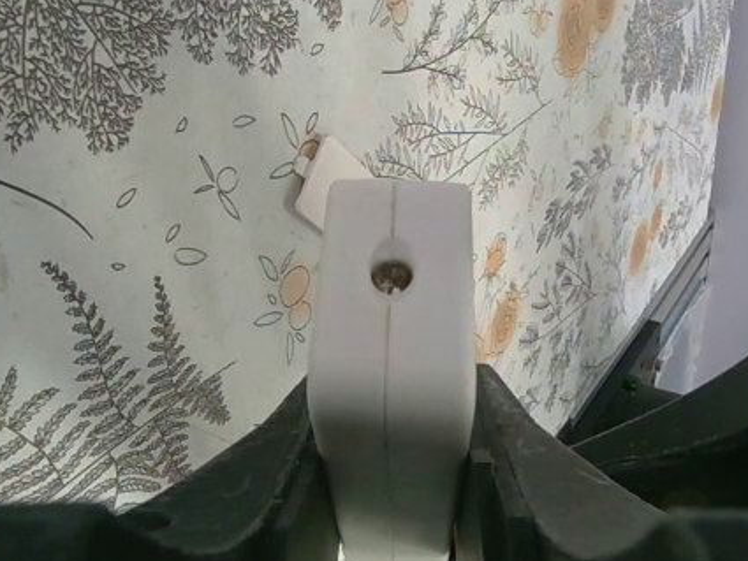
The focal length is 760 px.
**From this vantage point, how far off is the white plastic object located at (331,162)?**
approx. 8.5 inches

